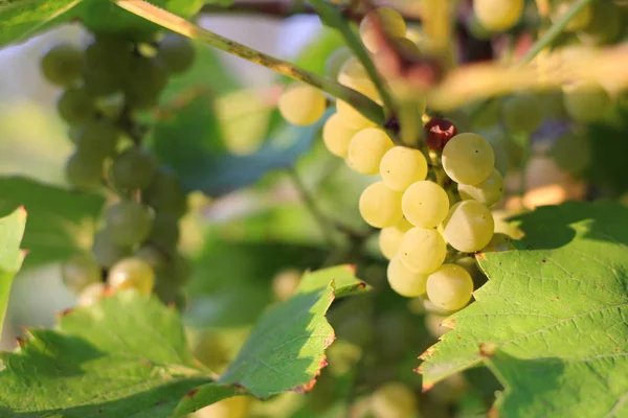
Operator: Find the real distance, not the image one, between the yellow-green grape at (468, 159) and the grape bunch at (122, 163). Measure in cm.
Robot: 13.8 cm
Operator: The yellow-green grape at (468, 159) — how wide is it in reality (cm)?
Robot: 1.5 cm
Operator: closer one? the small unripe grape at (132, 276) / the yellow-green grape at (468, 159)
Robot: the yellow-green grape
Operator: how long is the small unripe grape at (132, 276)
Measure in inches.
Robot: 0.6 in
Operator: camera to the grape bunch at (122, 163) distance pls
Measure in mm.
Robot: 377 mm
